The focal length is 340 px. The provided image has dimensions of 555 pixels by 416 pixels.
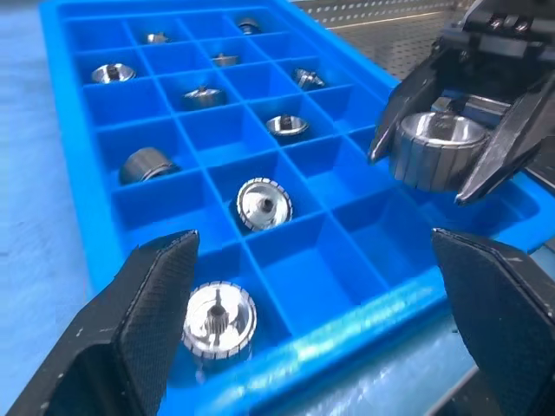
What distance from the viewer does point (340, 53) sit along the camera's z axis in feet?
0.976

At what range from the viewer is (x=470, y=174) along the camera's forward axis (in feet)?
0.446

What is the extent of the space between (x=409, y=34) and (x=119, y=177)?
1.792 feet

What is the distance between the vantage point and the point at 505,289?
0.227 ft

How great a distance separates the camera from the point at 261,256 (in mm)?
197

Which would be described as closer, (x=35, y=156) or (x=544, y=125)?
(x=544, y=125)

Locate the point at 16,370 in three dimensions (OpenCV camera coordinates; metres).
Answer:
(-0.125, 0.076, 0.160)

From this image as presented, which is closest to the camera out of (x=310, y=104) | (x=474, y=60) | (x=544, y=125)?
(x=544, y=125)

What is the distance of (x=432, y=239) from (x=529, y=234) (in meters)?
0.114

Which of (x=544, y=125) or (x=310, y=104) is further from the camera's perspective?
(x=310, y=104)

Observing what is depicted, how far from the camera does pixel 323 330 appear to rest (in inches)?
5.28

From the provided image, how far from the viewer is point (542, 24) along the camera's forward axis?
0.487 feet

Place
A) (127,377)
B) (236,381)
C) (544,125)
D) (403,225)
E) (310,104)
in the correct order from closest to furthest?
(127,377)
(236,381)
(544,125)
(403,225)
(310,104)

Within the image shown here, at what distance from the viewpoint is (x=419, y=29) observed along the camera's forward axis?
0.583m

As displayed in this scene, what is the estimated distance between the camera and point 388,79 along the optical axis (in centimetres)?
26.9

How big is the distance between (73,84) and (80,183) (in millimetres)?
93

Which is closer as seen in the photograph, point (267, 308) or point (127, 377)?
point (127, 377)

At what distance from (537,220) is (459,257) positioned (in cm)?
13.4

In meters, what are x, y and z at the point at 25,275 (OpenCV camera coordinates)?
(-0.145, 0.036, 0.193)

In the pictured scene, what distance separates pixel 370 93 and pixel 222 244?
183 mm

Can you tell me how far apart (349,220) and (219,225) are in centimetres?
8.2

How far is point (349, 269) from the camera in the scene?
192 millimetres

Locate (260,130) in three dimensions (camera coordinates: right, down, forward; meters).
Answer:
(-0.012, -0.059, 0.246)
